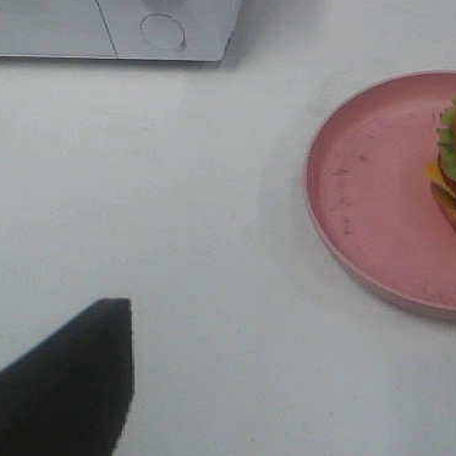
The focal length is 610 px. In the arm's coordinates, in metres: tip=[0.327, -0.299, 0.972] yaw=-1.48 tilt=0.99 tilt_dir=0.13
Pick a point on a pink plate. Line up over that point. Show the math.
Pink plate: pixel (366, 188)
Spot straight below the gripper: below the picture
Offset right in the picture ≈ 0.040 m
Offset up in the picture ≈ 0.208 m
Picture right, in the arm's axes = (cos(yaw), sin(yaw)) = (cos(-1.48), sin(-1.48)) = (0.091, -0.996)
Picture up, in the arm's axes = (-sin(yaw), cos(yaw)) = (0.996, 0.091)
Move = offset right × picture right + offset up × picture up = 0.040 × (0.091, -0.996) + 0.208 × (0.996, 0.091) = (0.211, -0.021) m
Goal = tip + move = (0.327, -0.299) + (0.211, -0.021) = (0.538, -0.320) m
Distance to move = √(0.211² + (-0.021)²) = 0.212 m
Lined up before the move (within 0.02 m)? 0.212 ≥ 0.02, so no
